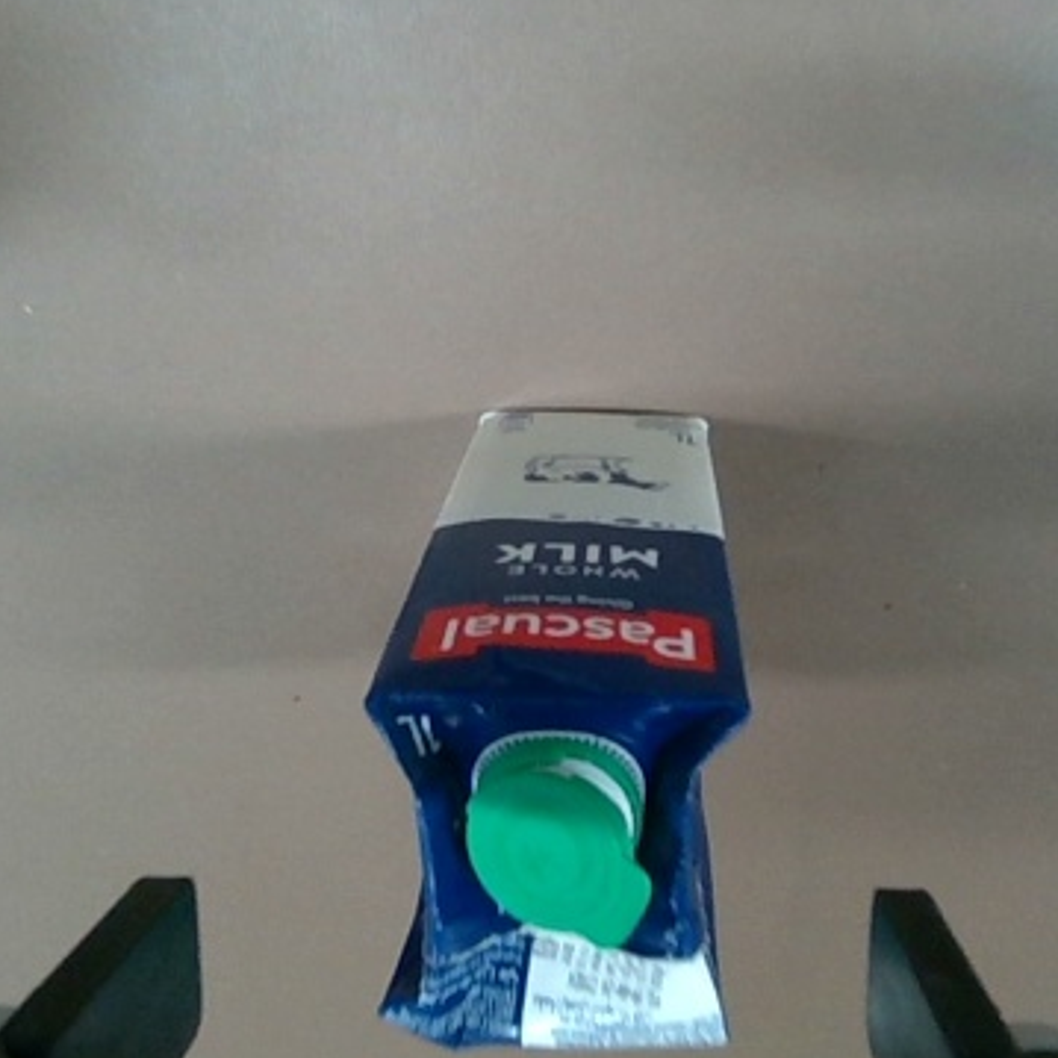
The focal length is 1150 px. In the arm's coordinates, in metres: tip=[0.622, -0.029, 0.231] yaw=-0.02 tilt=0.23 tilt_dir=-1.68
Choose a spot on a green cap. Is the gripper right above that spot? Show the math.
Green cap: pixel (555, 808)
Spot straight below the gripper: (547, 844)
Error right in the picture ≈ 0.001 m
Error up in the picture ≈ 0.006 m
Picture right, in the arm's axes = (cos(yaw), sin(yaw)) = (cos(-0.02), sin(-0.02)) = (1.000, -0.020)
Picture up, in the arm's axes = (-sin(yaw), cos(yaw)) = (0.020, 1.000)
Move = error right × picture right + error up × picture up = 0.001 × (1.000, -0.020) + 0.006 × (0.020, 1.000) = (0.001, 0.006) m
Target = tip + move = (0.622, -0.029) + (0.001, 0.006) = (0.623, -0.023) m
Distance to move = √(0.001² + 0.006²) = 0.006 m
Lined up (within 0.02 m)? 0.006 < 0.02, so yes
